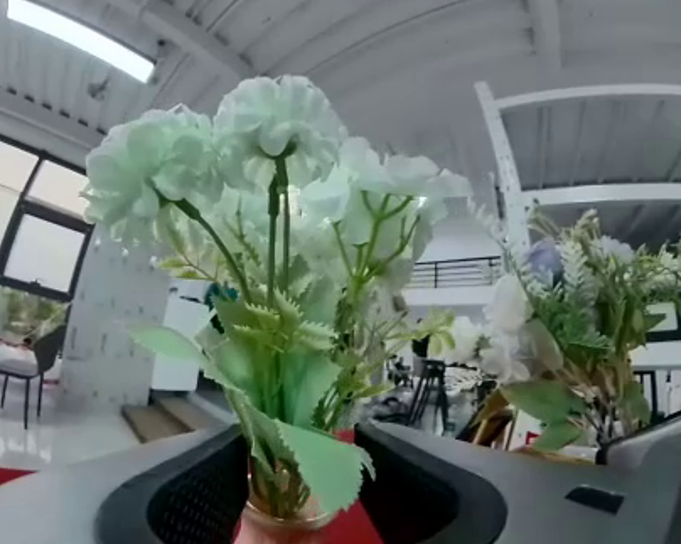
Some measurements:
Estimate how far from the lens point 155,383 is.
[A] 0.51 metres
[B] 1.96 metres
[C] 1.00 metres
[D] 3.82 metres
[B]
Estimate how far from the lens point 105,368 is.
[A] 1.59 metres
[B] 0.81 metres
[A]
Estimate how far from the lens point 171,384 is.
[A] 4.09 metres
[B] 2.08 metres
[B]
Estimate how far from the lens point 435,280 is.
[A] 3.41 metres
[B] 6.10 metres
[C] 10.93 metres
[B]
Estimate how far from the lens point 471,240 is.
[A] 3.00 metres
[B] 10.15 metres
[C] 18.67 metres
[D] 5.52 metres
[D]
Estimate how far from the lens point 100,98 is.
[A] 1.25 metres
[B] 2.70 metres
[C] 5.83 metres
[A]
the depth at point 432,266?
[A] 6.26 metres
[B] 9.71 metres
[A]
